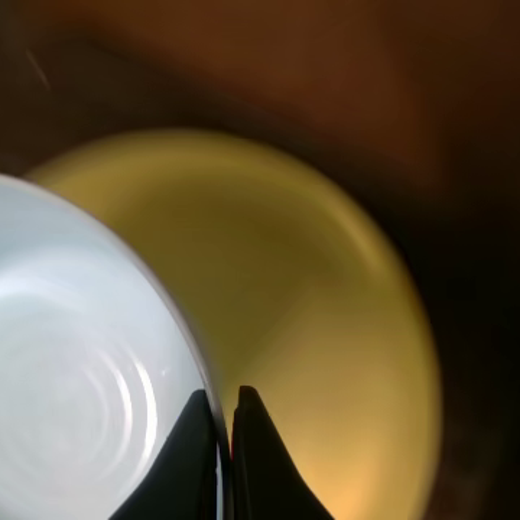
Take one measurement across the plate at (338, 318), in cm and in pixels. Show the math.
True size ≈ 18.4 cm
Opposite edges: (149, 132), (429, 488)
Size in pixels = sqrt((429 - 149)^2 + (488 - 132)^2) = 453 px
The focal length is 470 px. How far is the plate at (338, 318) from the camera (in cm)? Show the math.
Depth = focal length * true size / size in pixels = 470 * 18.4 / 453 = 19.1 cm
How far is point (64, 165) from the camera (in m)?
0.211
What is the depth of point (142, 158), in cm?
19.1
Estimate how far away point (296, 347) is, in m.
0.187
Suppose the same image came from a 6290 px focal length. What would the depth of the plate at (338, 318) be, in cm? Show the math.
Depth = focal length * true size / size in pixels = 6290 * 18.4 / 453 = 255.5 cm
